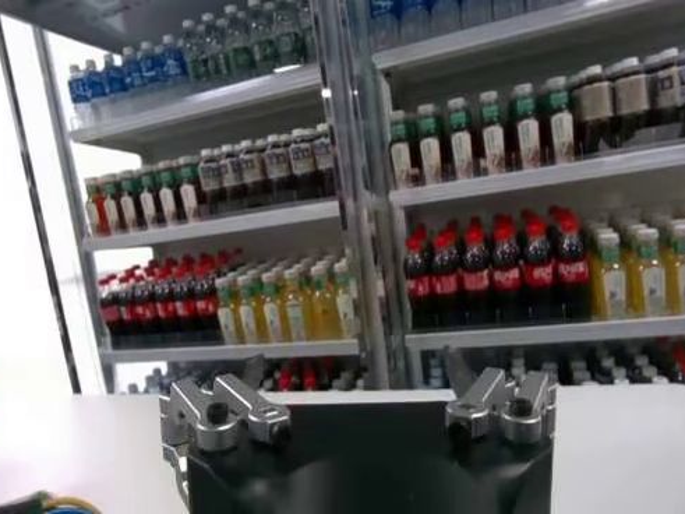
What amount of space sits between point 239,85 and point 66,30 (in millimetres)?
695

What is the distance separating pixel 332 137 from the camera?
103.0 centimetres

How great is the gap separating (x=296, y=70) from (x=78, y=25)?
0.813m

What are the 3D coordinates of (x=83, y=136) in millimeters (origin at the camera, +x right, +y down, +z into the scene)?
(-829, -385, 1472)

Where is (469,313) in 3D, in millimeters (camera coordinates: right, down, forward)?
(306, 137, 1115)

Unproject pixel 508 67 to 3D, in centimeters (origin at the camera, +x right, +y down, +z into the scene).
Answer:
(45.0, -51.2, 125.6)

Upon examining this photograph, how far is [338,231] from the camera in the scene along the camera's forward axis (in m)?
1.512

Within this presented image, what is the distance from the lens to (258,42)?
4.078 ft

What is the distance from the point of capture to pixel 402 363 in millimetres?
1142

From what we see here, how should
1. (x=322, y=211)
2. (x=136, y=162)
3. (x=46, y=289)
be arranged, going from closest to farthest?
1. (x=322, y=211)
2. (x=136, y=162)
3. (x=46, y=289)

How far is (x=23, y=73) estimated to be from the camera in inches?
82.47

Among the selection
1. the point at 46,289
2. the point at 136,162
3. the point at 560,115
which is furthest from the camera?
the point at 46,289

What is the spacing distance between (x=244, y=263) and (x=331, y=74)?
76.9 centimetres

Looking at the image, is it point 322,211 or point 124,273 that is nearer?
point 322,211

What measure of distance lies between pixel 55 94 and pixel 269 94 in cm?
130.7

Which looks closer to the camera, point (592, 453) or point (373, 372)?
point (592, 453)

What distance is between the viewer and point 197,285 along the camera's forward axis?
4.351 ft

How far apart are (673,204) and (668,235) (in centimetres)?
29.1

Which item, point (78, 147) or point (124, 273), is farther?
point (78, 147)

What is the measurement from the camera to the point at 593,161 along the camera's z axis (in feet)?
3.189

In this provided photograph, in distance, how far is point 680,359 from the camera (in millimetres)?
1053

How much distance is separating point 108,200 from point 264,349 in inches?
27.13

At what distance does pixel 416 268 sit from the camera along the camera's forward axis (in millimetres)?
1122
